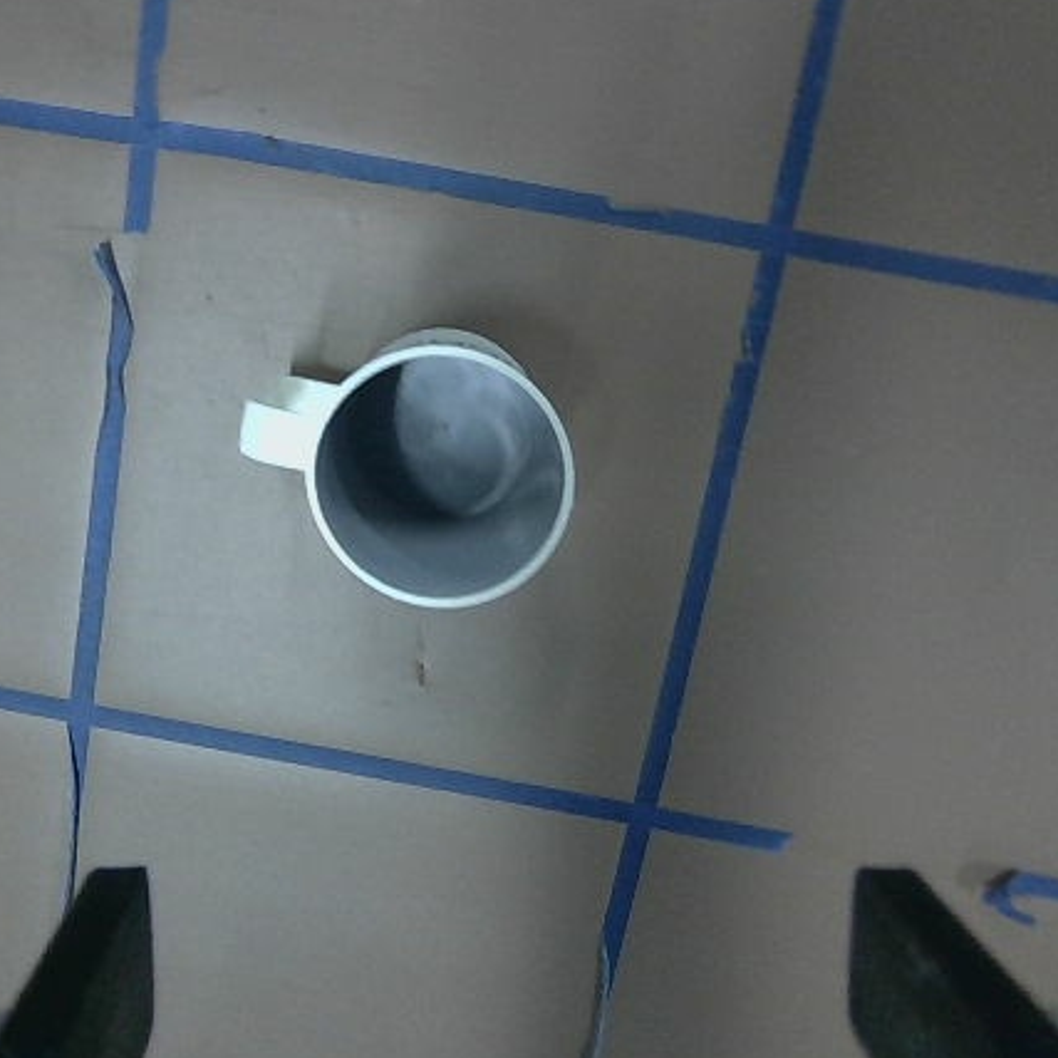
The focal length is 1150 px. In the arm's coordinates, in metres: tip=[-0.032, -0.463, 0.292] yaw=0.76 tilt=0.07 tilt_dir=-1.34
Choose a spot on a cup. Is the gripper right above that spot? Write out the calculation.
Cup: pixel (442, 474)
Going straight down, the gripper lands at: (465, 495)
Offset right in the picture ≈ -0.009 m
Offset up in the picture ≈ 0.008 m
Picture right, in the arm's axes = (cos(yaw), sin(yaw)) = (cos(0.76), sin(0.76)) = (0.725, 0.689)
Picture up, in the arm's axes = (-sin(yaw), cos(yaw)) = (-0.689, 0.725)
Move = offset right · picture right + offset up · picture up = -0.009 · (0.725, 0.689) + 0.008 · (-0.689, 0.725) = (-0.012, 0.000) m
Target = tip + move = (-0.032, -0.463) + (-0.012, 0.000) = (-0.044, -0.463) m
Distance to move = √((-0.012)² + 0.000²) = 0.012 m
Lined up (within 0.02 m)? 0.012 < 0.02, so yes
